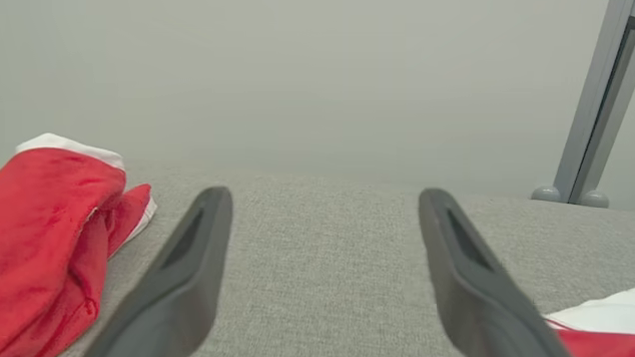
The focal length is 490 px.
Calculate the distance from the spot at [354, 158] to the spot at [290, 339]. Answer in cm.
approximately 48.9cm
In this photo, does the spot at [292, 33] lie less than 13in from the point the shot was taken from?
no
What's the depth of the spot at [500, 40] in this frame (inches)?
approximately 24.3in
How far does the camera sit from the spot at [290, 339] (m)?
approximately 0.258m
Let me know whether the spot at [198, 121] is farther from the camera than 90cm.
no
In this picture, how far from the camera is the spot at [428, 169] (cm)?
approximately 71.8cm
